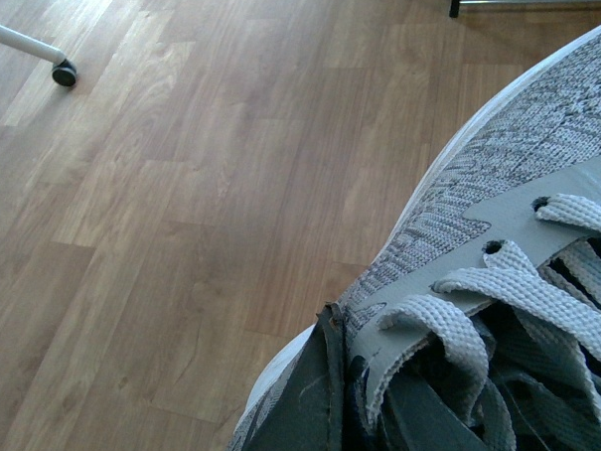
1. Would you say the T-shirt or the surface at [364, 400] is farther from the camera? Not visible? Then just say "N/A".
N/A
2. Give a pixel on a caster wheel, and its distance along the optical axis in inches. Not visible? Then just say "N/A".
[64, 74], 38 inches
